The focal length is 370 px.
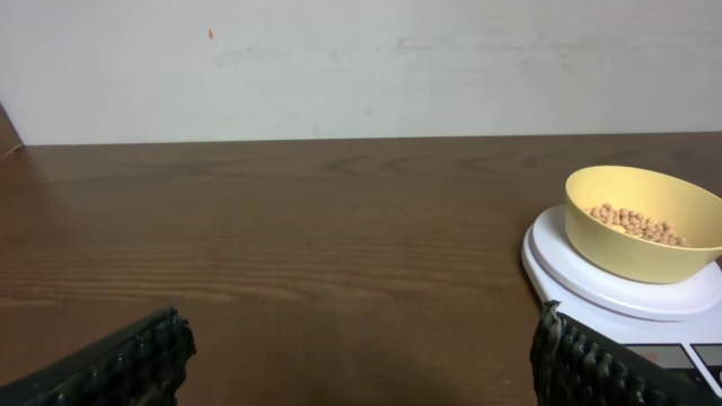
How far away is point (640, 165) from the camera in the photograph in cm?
52.4

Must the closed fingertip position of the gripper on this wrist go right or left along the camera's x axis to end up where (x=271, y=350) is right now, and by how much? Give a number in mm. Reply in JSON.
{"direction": "left", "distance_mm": 70}

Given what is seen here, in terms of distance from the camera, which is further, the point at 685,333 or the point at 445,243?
the point at 445,243

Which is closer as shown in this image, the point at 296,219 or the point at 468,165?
the point at 296,219

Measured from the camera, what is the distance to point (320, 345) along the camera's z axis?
0.280 m

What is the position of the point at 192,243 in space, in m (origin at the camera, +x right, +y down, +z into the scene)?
(-0.182, 0.042, 0.387)

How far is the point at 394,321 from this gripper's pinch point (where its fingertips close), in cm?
21.5

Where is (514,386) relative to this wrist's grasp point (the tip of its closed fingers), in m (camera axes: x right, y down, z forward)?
(0.105, 0.092, 0.156)

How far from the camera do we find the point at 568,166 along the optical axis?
0.524 metres

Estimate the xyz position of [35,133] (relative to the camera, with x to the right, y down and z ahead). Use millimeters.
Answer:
(-539, -115, 595)

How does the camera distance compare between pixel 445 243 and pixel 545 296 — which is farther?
pixel 445 243

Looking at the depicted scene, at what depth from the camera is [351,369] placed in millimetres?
264

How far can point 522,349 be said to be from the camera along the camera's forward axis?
275mm

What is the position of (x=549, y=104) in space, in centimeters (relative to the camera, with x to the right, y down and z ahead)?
(30.1, -16.1, 59.0)

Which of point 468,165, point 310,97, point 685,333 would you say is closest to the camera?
point 685,333

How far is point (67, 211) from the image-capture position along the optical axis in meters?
0.440

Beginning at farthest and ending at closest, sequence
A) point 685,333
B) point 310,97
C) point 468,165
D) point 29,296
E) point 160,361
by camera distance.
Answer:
1. point 310,97
2. point 468,165
3. point 29,296
4. point 685,333
5. point 160,361

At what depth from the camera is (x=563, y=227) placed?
13.22 inches

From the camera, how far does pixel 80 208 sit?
1.468ft

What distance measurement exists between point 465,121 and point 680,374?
1.453 feet

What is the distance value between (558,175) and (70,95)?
2.425 ft

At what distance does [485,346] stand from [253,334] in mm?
181

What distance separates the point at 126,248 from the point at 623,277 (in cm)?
46.0

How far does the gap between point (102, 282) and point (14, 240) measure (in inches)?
5.92

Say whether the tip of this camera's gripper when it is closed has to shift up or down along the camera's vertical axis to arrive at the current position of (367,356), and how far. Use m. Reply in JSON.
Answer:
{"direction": "down", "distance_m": 0.081}

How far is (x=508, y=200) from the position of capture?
1.480 feet

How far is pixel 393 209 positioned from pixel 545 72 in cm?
34.8
